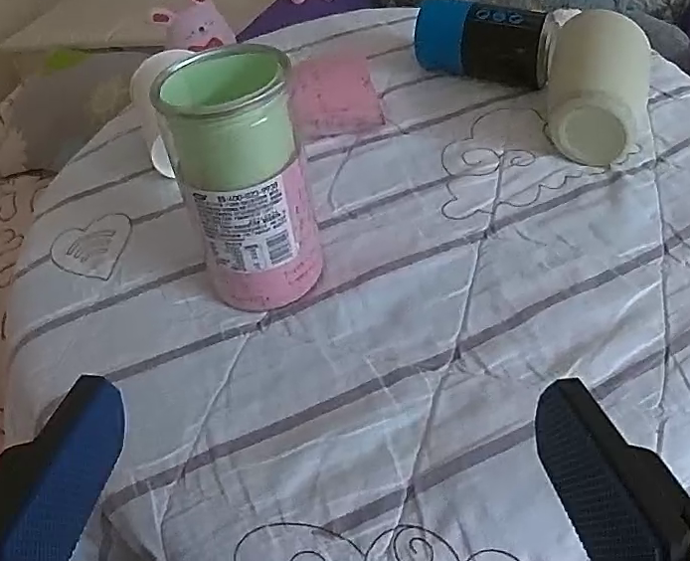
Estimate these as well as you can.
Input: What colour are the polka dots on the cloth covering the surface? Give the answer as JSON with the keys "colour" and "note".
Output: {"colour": null, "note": "The cloth has no polka dots; it is pale with darker grey stripes and line drawings such as a heart."}
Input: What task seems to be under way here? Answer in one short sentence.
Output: The gripper seems to be about to handle one of the items on the cloth-covered surface, though which one isn't certain.
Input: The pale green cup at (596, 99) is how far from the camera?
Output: 14.0 inches
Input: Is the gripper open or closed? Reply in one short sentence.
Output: The gripper is open, with its two jaws wide apart.
